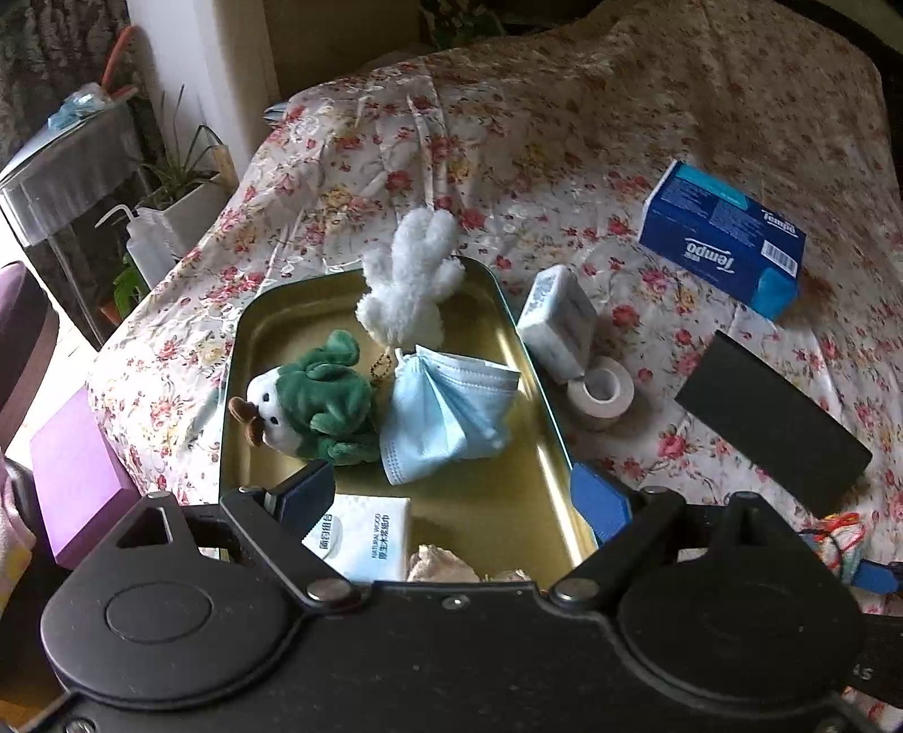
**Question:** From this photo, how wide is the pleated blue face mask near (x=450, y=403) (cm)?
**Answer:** 7.5 centimetres

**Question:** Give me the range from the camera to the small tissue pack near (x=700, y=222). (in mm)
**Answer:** 305 millimetres

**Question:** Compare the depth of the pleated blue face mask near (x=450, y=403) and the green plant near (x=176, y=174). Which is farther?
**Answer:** The green plant

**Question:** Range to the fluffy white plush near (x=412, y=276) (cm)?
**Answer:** 29.6 centimetres

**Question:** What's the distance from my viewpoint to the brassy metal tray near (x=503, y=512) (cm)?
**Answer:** 24.4 centimetres

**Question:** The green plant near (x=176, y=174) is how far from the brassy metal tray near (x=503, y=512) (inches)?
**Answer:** 27.1 inches

